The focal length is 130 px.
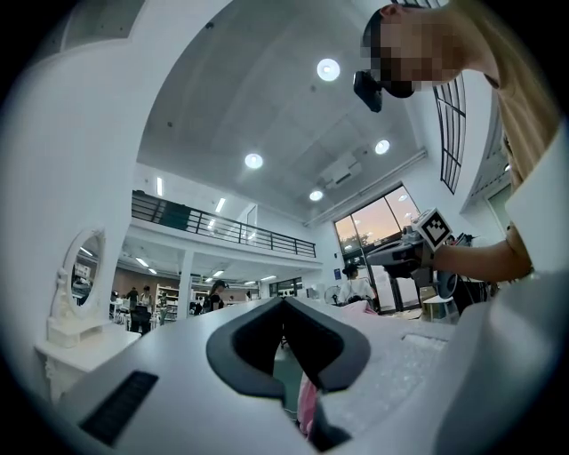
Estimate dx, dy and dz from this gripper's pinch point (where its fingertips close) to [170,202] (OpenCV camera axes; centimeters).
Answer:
(-357.6, -88.6, 334.7)

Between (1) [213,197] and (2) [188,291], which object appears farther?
(1) [213,197]

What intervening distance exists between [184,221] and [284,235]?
402.8 cm

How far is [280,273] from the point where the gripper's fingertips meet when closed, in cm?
698.5

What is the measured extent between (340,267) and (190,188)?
8191mm

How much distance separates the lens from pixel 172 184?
5.303 m

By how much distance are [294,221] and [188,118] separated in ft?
21.852

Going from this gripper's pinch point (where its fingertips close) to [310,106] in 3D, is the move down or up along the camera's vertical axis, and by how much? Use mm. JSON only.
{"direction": "up", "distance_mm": 4149}

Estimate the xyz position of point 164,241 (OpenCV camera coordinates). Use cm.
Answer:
(-314.6, 33.2, 284.5)

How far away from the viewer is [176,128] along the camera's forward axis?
11.003ft

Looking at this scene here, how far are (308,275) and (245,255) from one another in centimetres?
426.2

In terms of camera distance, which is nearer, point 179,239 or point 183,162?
point 179,239

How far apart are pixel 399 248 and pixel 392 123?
6.865 m

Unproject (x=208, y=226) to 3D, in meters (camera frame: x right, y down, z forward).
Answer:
(-2.495, -0.082, 4.116)

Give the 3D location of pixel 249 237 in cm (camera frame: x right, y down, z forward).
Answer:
(-135.3, 35.5, 515.0)

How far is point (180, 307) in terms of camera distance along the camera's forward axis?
245.7cm

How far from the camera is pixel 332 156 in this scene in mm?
5204

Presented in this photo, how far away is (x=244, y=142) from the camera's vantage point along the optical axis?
4507mm

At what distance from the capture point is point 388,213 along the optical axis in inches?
200.18

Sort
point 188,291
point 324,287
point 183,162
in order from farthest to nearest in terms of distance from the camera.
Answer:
point 324,287 → point 183,162 → point 188,291

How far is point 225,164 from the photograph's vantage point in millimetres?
5093

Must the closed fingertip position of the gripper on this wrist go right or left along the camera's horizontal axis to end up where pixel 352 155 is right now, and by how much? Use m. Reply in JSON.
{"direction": "right", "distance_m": 2.753}

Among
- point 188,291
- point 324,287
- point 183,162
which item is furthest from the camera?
point 324,287

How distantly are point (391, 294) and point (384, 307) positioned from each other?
2.076ft

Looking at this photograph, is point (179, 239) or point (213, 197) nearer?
point (179, 239)

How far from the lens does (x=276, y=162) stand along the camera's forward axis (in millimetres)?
5359

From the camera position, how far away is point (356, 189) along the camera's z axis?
21.221 feet
